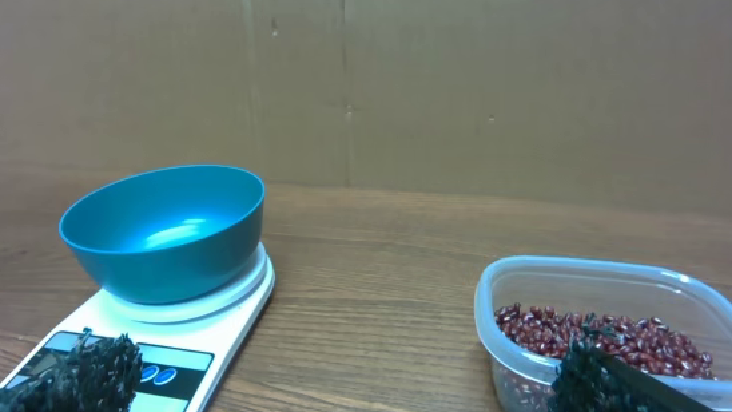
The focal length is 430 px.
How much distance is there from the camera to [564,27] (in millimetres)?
504

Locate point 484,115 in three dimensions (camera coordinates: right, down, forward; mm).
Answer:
(152, -117, 566)

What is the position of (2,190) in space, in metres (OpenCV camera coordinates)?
(-0.579, -0.024, 0.665)

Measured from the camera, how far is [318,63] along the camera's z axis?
582 mm

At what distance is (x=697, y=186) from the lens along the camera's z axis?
1.795 ft

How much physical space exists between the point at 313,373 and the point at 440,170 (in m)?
0.361

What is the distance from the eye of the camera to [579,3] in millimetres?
491

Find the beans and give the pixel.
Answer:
(604, 341)

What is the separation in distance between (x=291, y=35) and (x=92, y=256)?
0.391 m

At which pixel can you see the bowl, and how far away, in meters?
(167,232), 0.437 meters

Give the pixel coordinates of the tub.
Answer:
[501,298]

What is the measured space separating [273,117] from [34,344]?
0.396m

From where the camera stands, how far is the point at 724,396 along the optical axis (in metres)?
0.224

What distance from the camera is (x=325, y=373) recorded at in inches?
13.01

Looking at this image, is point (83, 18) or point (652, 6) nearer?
point (652, 6)

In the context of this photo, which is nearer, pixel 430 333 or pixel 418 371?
pixel 418 371

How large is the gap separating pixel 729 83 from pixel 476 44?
0.924 feet

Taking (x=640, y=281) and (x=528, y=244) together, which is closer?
(x=640, y=281)

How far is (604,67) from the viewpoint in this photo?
0.513 metres

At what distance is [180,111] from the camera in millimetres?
660
